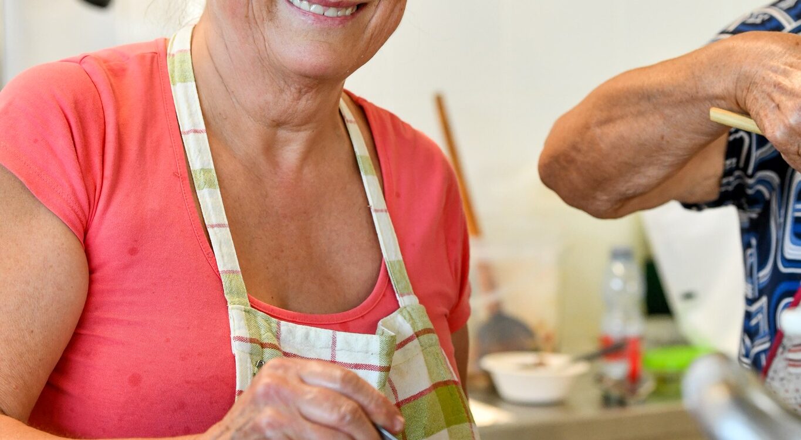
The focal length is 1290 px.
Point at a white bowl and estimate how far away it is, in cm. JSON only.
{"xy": [533, 375], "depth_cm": 171.7}
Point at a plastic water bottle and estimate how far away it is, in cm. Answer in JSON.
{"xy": [622, 326], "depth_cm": 189.5}
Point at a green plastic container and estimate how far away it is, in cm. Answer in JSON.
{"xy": [671, 367], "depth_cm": 187.4}
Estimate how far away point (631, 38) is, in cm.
196.5
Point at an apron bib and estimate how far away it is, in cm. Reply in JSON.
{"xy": [270, 337], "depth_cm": 111.5}
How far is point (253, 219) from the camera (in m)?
1.17
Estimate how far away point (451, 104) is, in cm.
188.8
